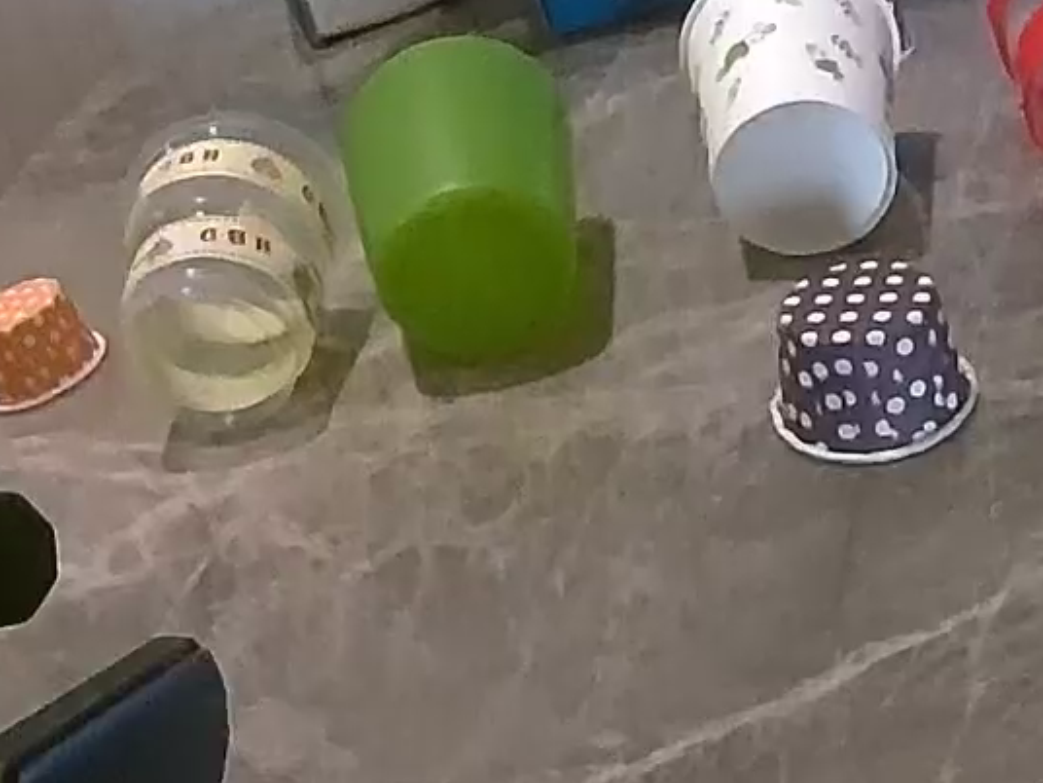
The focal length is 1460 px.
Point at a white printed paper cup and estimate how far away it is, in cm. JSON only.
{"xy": [798, 100], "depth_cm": 38.0}
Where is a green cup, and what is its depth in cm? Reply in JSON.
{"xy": [462, 195], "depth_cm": 37.0}
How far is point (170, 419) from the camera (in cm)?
40.8
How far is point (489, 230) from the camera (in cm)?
37.4
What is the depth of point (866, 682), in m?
0.262
